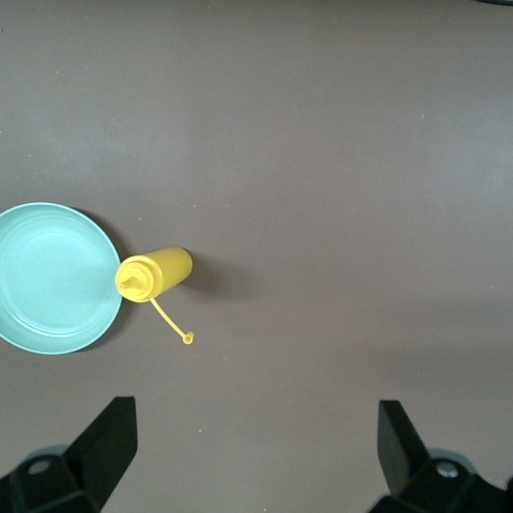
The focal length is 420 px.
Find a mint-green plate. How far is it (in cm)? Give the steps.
Pixel: (44, 264)
Edges: (45, 203), (45, 353)
Span in the image = 353 − 203 = 150 px
Real span ≈ 19.6 cm
Distance from the camera = focal length × real span / span in the image = 420 × 19.6 / 150 = 54.9 cm
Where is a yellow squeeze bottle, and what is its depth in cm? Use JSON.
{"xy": [149, 275], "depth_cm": 40.7}
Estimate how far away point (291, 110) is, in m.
0.527
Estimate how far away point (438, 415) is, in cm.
57.3
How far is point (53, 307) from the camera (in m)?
0.551
